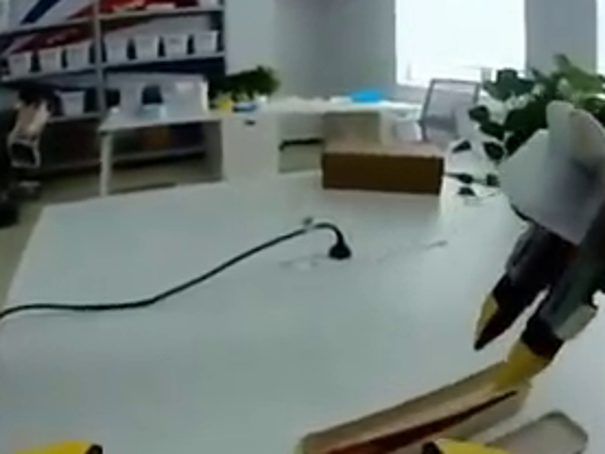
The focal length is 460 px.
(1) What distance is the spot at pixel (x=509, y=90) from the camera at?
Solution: Around 1087 mm.
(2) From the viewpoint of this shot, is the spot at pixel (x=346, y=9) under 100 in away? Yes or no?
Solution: No.
